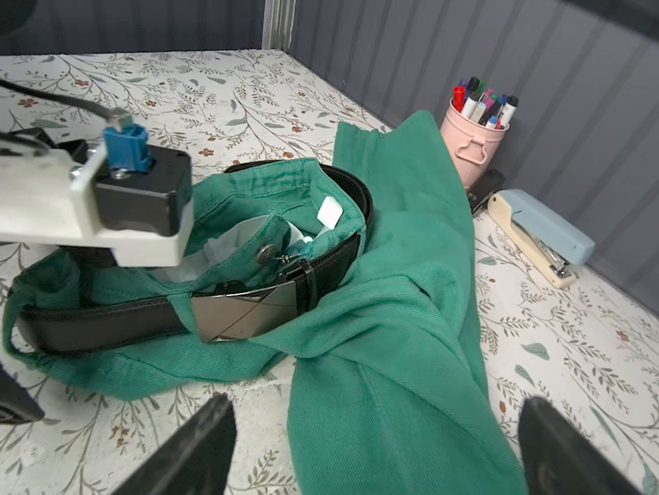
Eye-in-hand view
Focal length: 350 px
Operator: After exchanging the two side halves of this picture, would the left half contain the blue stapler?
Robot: yes
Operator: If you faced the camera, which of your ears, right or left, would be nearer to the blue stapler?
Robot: left
